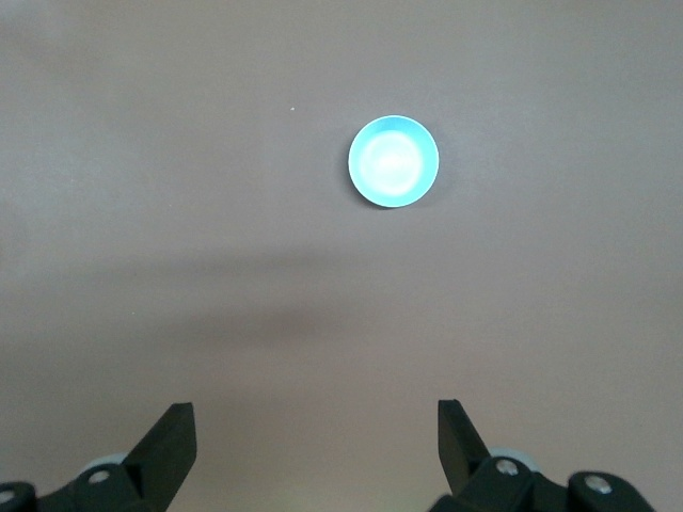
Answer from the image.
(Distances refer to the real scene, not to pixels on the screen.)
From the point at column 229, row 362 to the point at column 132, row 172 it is three hundred eighteen millimetres.
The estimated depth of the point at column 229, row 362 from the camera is six hundred thirty-nine millimetres.
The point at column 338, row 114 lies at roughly five hundred eighty-one millimetres from the camera.
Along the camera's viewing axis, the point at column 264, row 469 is six hundred sixty-five millimetres out.
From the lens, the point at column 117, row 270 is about six hundred twenty-two millimetres away.
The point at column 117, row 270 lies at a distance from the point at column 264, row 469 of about three hundred ninety-one millimetres.
